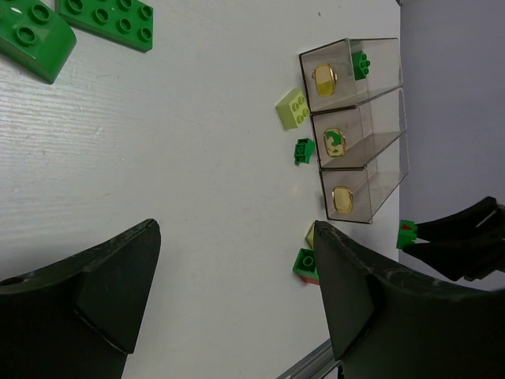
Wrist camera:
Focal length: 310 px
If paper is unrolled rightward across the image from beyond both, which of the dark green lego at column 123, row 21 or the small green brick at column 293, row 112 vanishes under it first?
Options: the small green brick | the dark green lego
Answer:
the dark green lego
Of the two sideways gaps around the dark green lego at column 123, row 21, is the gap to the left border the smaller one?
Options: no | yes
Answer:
yes
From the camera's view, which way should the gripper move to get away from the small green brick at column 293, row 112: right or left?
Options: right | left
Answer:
left
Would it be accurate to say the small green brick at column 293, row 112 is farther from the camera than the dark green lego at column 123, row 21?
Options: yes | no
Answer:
yes
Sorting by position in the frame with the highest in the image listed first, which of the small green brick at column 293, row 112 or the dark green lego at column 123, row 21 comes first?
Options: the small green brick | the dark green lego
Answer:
the dark green lego
